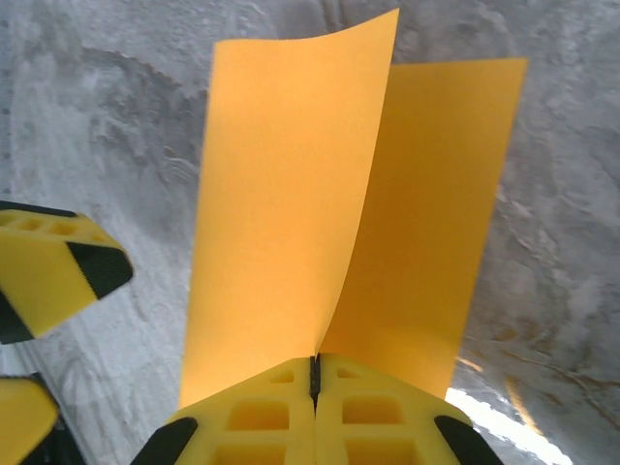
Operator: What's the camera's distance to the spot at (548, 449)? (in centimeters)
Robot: 9
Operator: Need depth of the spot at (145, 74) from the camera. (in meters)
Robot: 0.22
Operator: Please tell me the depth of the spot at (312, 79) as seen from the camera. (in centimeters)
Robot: 12
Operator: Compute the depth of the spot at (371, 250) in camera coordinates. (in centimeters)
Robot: 12
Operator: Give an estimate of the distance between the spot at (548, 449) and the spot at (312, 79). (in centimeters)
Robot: 12
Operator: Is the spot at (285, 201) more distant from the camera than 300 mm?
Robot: Nope
